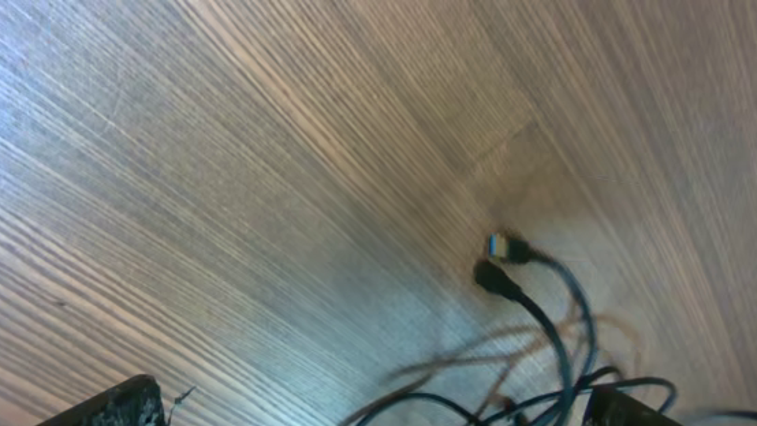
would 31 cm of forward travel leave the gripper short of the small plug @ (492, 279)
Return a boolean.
false
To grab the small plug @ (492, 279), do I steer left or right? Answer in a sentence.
That's right.
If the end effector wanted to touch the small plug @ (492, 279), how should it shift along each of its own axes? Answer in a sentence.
Go 7.4 cm right, 7.3 cm down and 17.9 cm forward.
